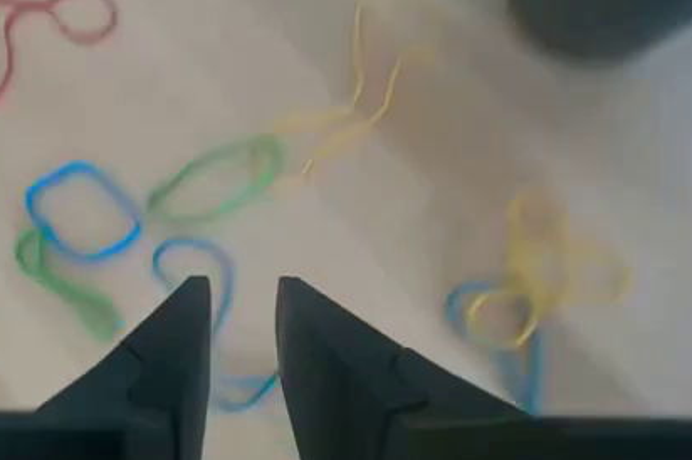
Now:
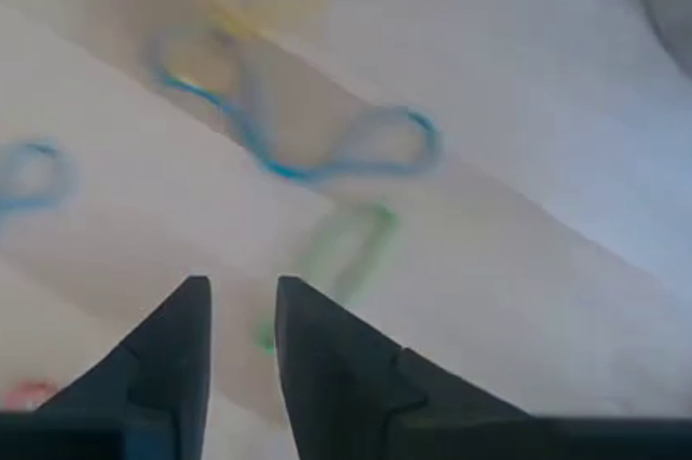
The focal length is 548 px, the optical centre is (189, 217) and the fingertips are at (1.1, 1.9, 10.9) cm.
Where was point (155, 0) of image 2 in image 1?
[465, 254]
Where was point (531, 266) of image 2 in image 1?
out of view
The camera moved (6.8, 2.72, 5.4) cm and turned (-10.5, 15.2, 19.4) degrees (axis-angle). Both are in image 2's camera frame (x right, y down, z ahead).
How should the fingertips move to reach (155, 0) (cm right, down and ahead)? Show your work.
In image 1: (465, 254)
Lens distortion: small
Without the rotation = (465, 254) rotated by (10.5, -15.2, -19.4) degrees = (287, 92)
Shift in x = 287 - 155 = 132 px
Pixels from centre = 287 - 189 = 98 px
Depth = (focal length * move right - pixels from centre * move ahead) / shift = (548 * 6.8 - 98 * 5.4) / 132 = (3726.4 - 529.2) / 132 = 3197.2 / 132 = 24.2 cm
Right of the camera = (x - centre x) * depth / focal length = (155 - 189) * 24.2 / 548 = -1.5 cm
Down from the camera = (y - centre y) * depth / focal length = (0 - 217) * 24.2 / 548 = -9.6 cm
From the fingertips = (right, down, depth) - fingertips = (-1.5, -9.6, 24.2) - (1.1, 1.9, 10.9) = (-2.6, -11.5, 13.3) cm
Is that point where the fingertips would close? no
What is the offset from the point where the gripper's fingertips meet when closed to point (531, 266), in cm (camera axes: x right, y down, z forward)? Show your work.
In image 1: out of view, so can't triangulate
Depth ≈ 23.8 cm
Right of the camera = (x - centre x) * depth / focal length = (531 - 189) * 23.8 / 548 = 14.9 cm
Down from the camera = (y - centre y) * depth / focal length = (266 - 217) * 23.8 / 548 = 2.1 cm
From the fingertips = (right, down, depth) - fingertips = (14.9, 2.1, 23.8) - (1.1, 1.9, 10.9) = (13.8, 0.2, 12.9) cm
Is that point where the fingertips would close? no
